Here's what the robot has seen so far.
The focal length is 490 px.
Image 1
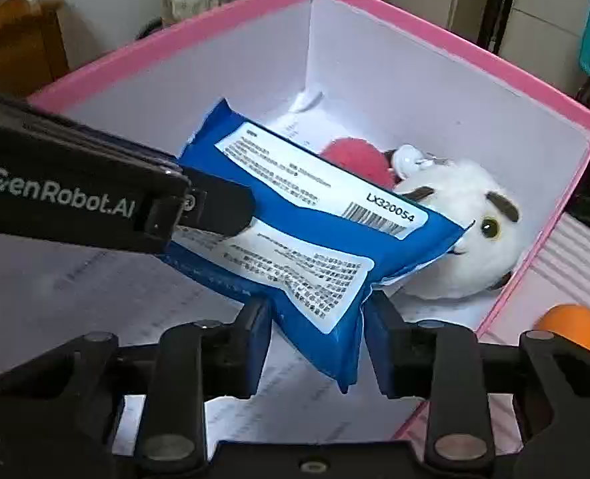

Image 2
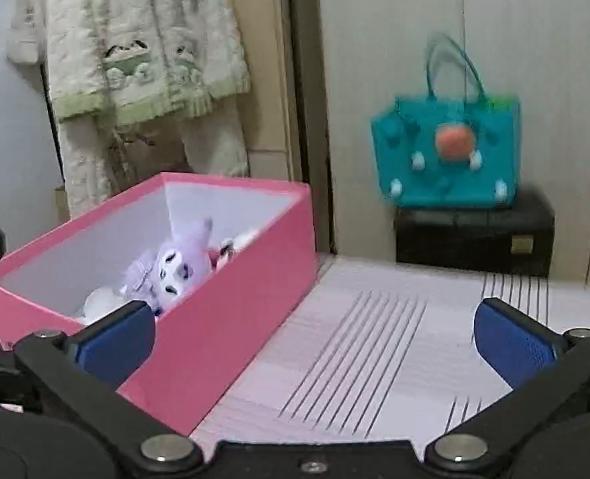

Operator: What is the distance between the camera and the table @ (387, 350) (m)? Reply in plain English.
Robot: Somewhere near 0.437m.
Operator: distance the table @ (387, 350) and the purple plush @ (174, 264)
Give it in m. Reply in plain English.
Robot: Straight line: 0.212m.
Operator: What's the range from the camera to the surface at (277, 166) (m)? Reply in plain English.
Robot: Maybe 1.480m.
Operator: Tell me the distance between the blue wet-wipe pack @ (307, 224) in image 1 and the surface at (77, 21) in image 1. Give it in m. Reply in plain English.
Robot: About 1.384m apart.
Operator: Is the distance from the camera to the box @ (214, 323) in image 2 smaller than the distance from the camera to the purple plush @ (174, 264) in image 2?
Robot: Yep
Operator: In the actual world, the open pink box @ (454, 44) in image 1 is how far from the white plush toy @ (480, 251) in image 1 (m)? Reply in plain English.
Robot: My estimate is 0.118m.
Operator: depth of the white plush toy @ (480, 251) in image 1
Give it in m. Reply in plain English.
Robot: Its depth is about 0.217m.
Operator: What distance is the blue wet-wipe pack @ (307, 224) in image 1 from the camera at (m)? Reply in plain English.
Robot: Estimated at 0.172m.
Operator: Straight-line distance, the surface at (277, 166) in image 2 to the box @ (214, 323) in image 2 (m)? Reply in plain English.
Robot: It's about 1.149m.
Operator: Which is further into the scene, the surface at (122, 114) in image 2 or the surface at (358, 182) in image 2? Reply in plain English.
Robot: It's the surface at (358, 182) in image 2.
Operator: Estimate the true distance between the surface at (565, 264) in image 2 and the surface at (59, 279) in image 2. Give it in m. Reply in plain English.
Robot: Around 1.171m, point to point.
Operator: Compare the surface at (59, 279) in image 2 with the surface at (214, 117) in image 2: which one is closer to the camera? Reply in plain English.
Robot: The surface at (59, 279) in image 2 is in front.
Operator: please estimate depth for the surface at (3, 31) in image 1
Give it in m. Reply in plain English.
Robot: That's 0.784m.
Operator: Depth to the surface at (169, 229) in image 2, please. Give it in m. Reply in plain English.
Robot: It's about 0.617m away.
